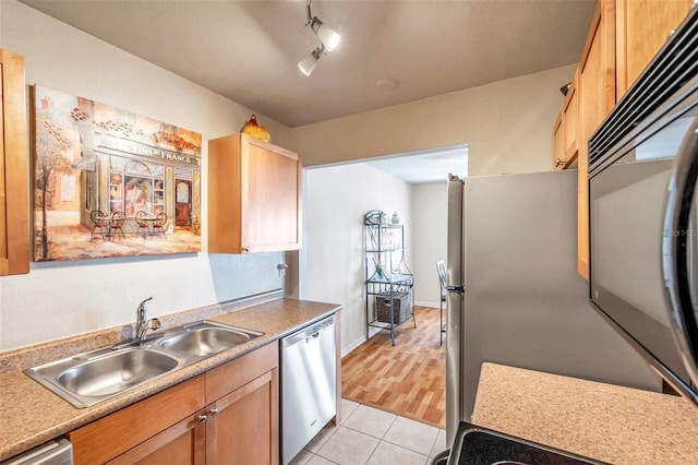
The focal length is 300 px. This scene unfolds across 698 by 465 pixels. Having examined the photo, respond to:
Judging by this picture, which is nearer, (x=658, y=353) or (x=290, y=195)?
(x=658, y=353)

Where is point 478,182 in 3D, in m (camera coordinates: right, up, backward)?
(0.61, 0.23, -1.43)

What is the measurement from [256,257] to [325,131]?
1.22m

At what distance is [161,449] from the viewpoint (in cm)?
119

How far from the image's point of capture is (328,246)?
11.6ft

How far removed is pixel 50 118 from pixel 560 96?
2.65m

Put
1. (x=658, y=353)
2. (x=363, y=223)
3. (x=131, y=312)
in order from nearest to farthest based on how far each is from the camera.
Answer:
(x=658, y=353)
(x=131, y=312)
(x=363, y=223)

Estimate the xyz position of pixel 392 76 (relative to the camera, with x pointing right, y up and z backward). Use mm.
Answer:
(270, 975, -1901)

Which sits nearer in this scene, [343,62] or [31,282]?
[31,282]

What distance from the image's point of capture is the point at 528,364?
4.32ft

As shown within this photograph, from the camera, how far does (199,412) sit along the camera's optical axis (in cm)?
133

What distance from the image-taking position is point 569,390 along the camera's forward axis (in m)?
1.13

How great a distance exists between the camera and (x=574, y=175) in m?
1.25

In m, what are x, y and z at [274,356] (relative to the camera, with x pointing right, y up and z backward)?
(-0.42, -0.70, -1.72)

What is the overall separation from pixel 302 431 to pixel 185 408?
0.92 m

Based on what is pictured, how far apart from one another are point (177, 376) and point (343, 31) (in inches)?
67.9

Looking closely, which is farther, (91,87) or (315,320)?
(315,320)

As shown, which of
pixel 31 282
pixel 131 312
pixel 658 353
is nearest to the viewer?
pixel 658 353

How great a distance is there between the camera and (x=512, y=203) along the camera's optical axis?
136cm

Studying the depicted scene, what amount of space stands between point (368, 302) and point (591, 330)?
329 cm

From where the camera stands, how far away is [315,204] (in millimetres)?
3285

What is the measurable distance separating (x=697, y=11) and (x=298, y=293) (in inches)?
108

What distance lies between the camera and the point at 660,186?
397mm
